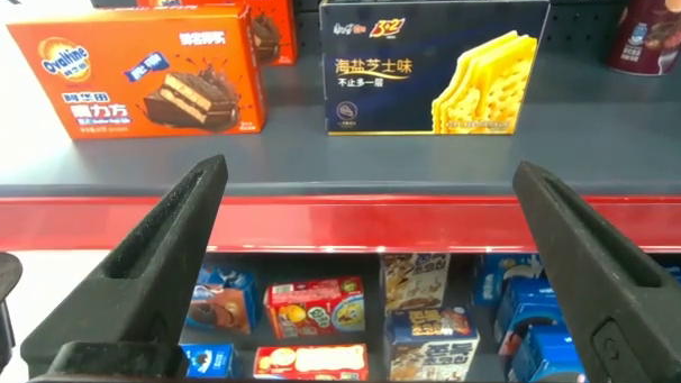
the orange box seen at <139, 78> camera depth:
11.4 inches
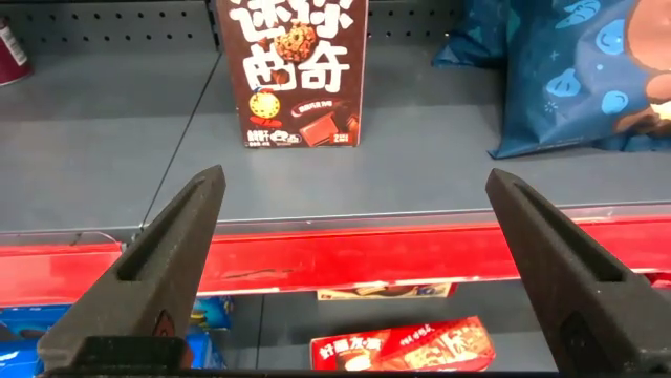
the blue bag seen at <571, 74> camera depth:
8.9 inches
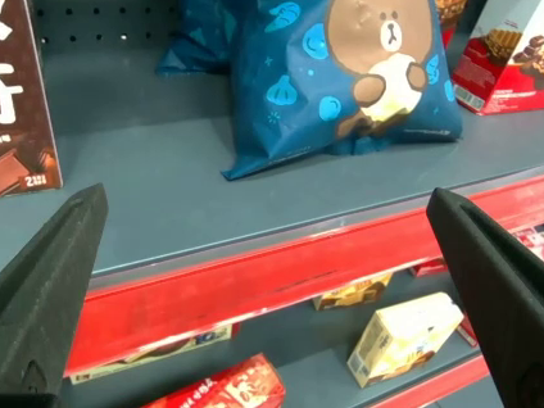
the blue bear bag seen at <347, 71> camera depth:
10.5 inches
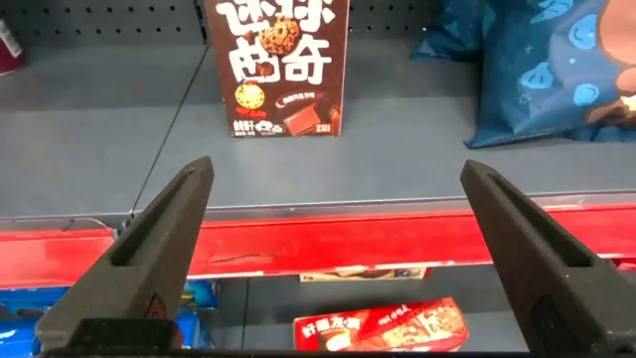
the shelf seen at <328, 244> camera depth:
8.3 inches
